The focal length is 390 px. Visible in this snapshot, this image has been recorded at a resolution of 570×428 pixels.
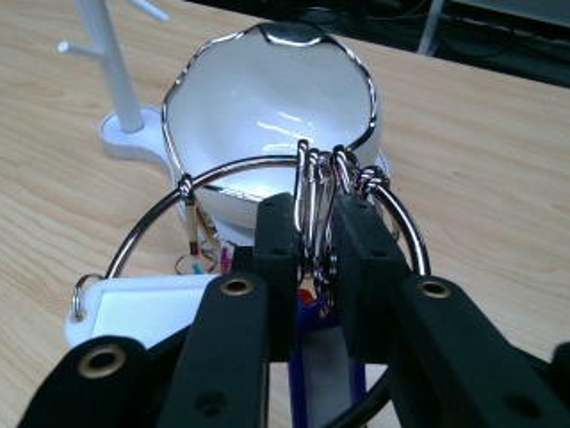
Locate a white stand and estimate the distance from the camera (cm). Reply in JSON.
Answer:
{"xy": [111, 72], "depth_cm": 29.4}

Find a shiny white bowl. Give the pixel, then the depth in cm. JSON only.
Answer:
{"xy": [269, 98], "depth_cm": 28.9}

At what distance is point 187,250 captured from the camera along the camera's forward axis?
0.274 meters

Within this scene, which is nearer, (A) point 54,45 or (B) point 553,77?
(A) point 54,45

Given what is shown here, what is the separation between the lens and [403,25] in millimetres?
1801

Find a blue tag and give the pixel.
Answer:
(323,355)

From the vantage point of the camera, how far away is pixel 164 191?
0.311 m

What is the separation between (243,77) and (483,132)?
8.79 inches

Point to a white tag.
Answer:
(139, 309)

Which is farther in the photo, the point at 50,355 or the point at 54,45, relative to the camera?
the point at 54,45

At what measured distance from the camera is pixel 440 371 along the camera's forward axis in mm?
56

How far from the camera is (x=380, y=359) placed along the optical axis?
0.081 metres

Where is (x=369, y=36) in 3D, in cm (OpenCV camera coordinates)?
(38.3, -80.3, 175.1)

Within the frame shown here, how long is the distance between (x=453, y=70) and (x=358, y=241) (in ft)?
1.330

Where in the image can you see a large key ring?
(260,175)

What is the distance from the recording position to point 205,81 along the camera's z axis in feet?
0.873

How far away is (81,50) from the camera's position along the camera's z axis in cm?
25.1

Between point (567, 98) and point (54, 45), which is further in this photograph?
point (54, 45)

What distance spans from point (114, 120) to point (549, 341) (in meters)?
0.370

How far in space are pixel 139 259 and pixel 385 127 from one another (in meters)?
0.241

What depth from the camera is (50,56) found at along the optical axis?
447mm

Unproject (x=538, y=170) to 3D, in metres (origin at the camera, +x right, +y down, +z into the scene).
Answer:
(0.211, -0.036, 0.322)
